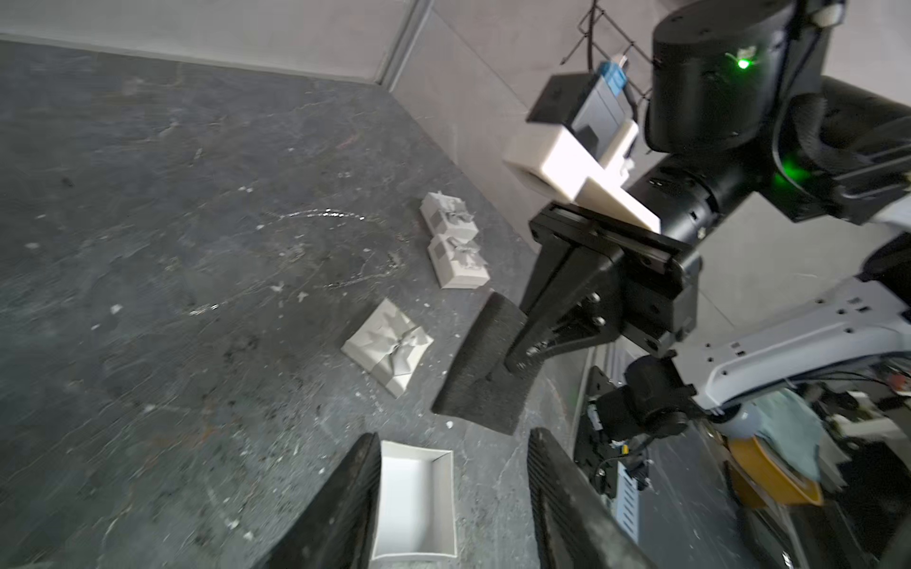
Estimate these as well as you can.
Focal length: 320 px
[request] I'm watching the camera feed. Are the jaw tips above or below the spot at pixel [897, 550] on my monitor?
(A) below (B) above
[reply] (B)
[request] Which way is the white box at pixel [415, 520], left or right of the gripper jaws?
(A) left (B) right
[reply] (A)
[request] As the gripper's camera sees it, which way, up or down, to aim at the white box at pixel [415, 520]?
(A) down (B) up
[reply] (A)
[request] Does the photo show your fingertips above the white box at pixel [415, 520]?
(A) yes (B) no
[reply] (A)
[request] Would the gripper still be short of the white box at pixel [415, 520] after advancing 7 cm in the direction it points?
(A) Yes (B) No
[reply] (A)
